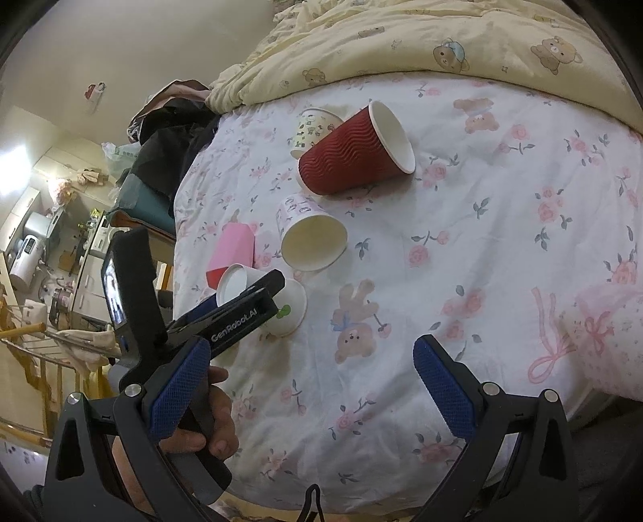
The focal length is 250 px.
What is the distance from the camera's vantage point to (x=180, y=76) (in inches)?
40.04

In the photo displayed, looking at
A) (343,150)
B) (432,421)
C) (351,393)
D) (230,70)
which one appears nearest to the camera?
(432,421)

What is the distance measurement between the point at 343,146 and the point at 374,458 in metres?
0.29

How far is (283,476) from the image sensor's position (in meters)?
0.19

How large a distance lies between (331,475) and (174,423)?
18.3 centimetres

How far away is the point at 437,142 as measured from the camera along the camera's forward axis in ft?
0.73

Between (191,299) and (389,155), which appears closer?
(389,155)

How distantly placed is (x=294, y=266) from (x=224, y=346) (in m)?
0.13

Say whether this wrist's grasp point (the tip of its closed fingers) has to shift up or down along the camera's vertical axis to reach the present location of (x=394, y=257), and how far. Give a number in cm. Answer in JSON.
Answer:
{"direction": "up", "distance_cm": 4.6}

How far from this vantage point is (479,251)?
168 mm

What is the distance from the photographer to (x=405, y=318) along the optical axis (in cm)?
19.7

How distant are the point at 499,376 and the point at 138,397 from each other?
0.678 ft

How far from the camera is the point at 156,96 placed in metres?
0.90

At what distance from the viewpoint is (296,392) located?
23.8 cm

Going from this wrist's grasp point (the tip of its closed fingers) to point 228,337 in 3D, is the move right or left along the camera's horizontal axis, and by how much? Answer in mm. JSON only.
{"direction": "left", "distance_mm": 53}

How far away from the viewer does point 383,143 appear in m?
0.20

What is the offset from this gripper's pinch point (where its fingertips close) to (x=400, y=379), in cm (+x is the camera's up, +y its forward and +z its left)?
(-5.0, 4.0, -6.7)

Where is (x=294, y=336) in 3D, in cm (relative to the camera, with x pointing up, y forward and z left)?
(-7.8, 27.0, 1.9)

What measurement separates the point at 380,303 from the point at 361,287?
2.8 centimetres

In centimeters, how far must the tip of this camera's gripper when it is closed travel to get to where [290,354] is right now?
14.9

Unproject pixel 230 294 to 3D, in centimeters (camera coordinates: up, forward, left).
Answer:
(-2.8, 24.3, 8.3)

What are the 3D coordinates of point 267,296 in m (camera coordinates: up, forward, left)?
(-0.020, 0.161, 0.029)

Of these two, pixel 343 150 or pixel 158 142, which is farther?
pixel 158 142

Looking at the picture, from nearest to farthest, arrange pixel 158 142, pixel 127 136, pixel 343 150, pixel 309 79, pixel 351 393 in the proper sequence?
pixel 351 393
pixel 343 150
pixel 309 79
pixel 158 142
pixel 127 136

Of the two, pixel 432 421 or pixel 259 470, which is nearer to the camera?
pixel 432 421

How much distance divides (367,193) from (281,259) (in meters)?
0.14

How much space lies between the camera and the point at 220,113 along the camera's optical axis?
845 millimetres
